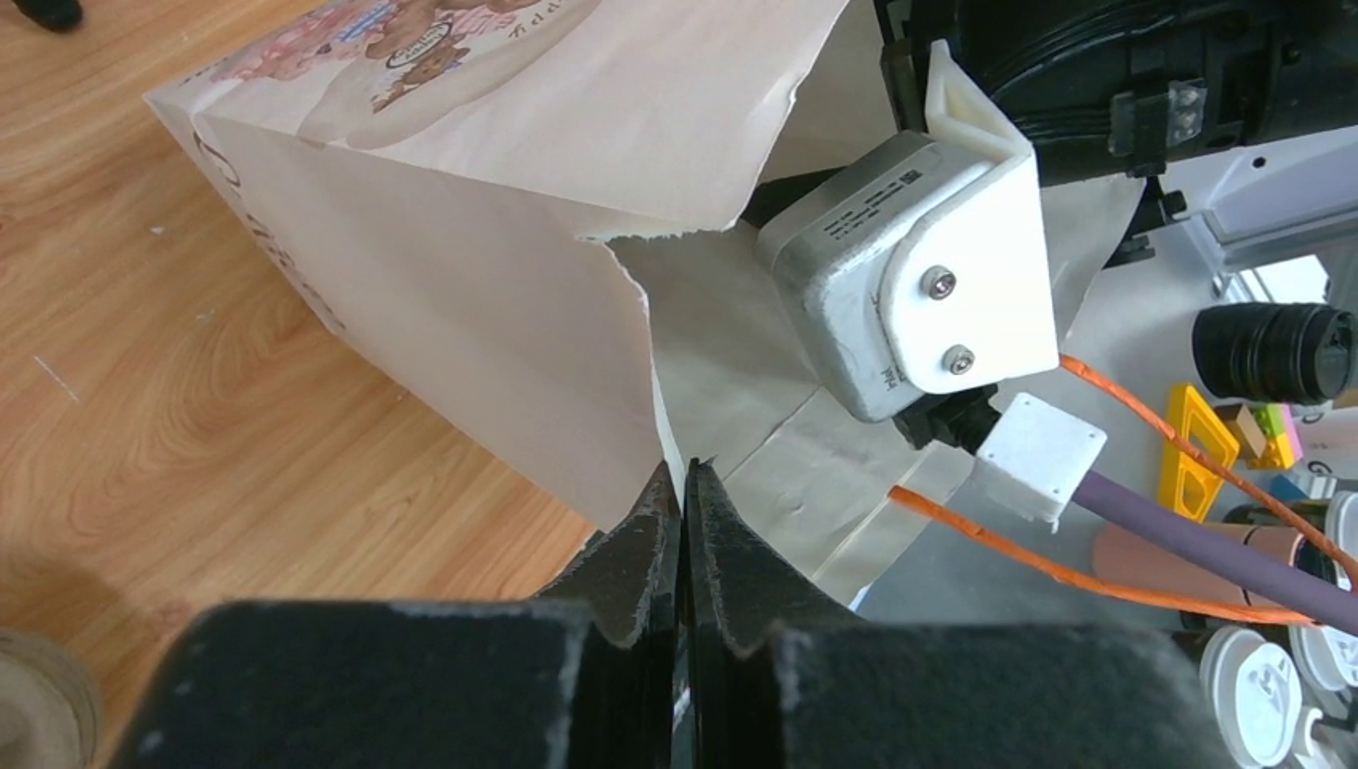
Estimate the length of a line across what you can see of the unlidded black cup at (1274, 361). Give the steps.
Actual span ≈ 8.7 cm
Edges: (1273, 402), (1276, 304)
Span in pixels = √((1276 − 1273)² + (402 − 304)²) = 98 px
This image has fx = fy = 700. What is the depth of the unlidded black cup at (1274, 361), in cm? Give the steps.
Distance from the camera = focal length × actual span / span in pixels = 700 × 8.7 / 98 = 62.1 cm
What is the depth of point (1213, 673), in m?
0.446
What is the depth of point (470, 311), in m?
0.138
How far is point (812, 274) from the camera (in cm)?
11.9
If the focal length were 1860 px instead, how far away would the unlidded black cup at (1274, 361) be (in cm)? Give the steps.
Distance from the camera = focal length × actual span / span in pixels = 1860 × 8.7 / 98 = 165.1 cm
